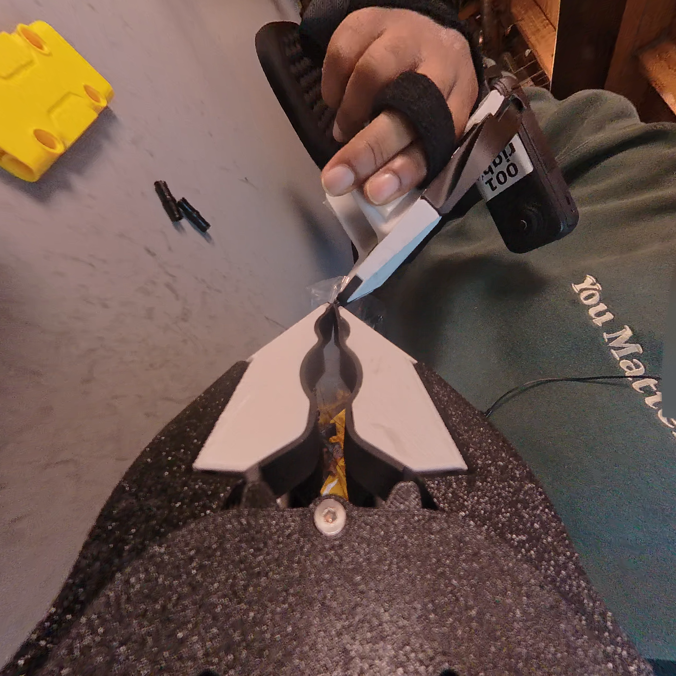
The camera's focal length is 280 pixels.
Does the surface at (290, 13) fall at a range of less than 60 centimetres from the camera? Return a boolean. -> True
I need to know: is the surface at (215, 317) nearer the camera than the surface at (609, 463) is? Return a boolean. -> True
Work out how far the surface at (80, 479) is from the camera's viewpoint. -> 7.6 centimetres.
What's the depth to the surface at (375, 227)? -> 14.8 centimetres.
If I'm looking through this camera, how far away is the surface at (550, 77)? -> 406.7 centimetres.
